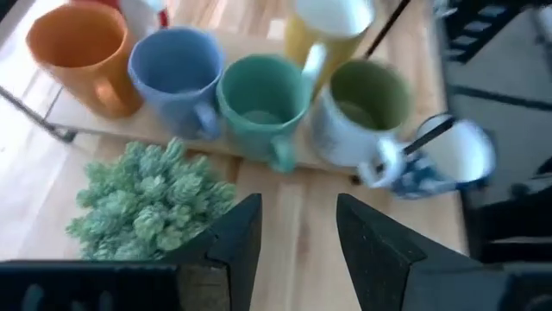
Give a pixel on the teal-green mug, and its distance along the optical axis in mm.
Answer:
(263, 99), 340 mm

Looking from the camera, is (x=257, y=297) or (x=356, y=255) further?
(x=257, y=297)

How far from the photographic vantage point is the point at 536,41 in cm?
204.8

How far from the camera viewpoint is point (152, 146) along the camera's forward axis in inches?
10.41

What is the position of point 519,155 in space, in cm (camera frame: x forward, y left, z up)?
(160.1, -140.1, 1.7)

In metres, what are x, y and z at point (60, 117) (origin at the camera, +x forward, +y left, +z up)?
(0.333, 0.262, 0.049)

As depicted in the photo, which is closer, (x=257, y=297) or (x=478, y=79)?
(x=257, y=297)

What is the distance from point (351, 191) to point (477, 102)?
1807mm

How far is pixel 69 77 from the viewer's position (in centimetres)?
25.4

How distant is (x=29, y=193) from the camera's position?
0.332m

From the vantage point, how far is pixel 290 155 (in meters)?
0.267

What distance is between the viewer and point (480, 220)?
39.5 centimetres

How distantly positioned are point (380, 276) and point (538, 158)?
7.027 ft

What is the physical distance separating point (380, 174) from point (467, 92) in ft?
6.076

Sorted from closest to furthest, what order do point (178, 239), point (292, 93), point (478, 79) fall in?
point (178, 239) < point (292, 93) < point (478, 79)

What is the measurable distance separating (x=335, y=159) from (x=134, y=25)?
28.7 cm

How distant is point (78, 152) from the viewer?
0.360 metres

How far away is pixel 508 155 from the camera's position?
1591 millimetres
